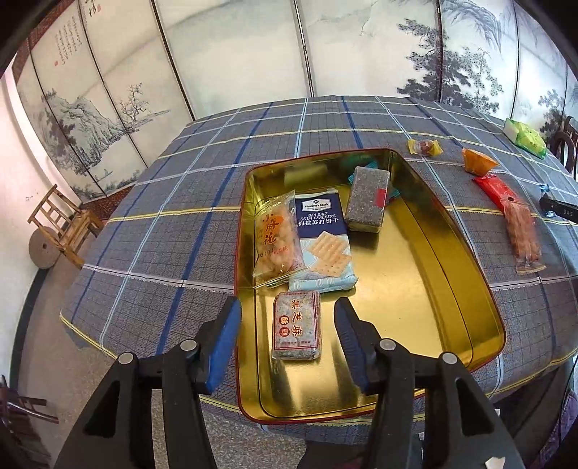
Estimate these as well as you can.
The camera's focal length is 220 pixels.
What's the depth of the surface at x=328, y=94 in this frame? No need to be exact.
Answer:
Around 0.66 m
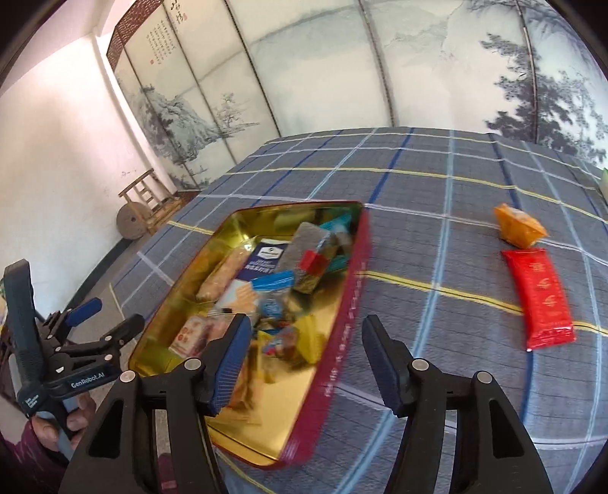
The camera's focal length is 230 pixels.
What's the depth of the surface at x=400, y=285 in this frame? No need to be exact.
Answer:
Around 0.20 m
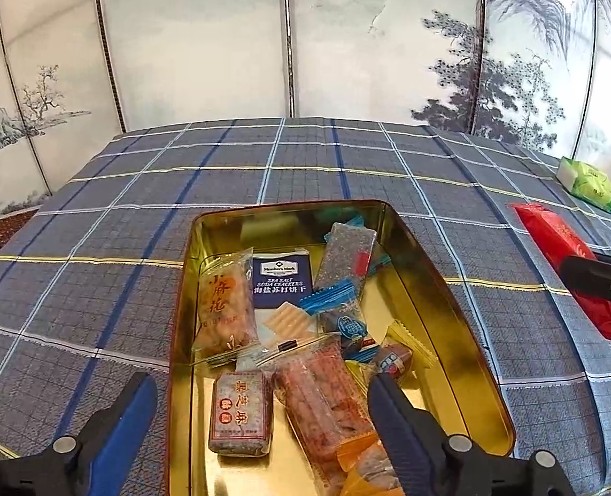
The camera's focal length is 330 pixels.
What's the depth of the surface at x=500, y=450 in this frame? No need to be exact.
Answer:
Around 0.13 m
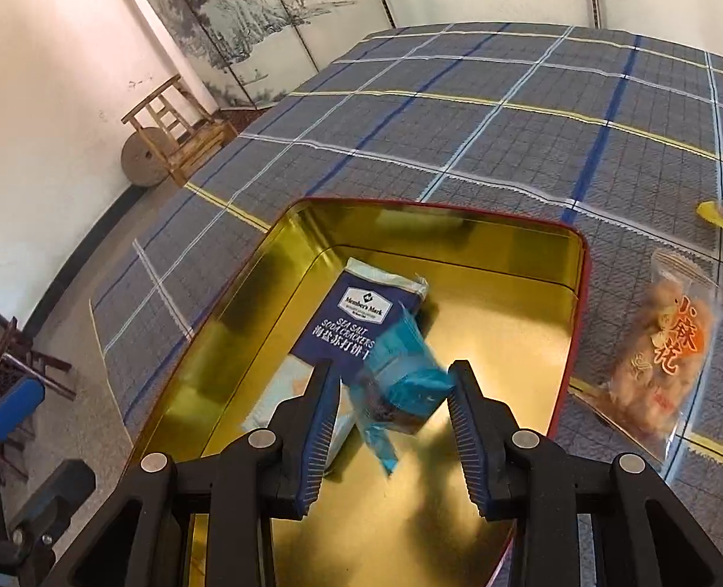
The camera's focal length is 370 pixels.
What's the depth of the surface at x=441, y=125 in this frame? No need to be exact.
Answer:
Around 0.30 m
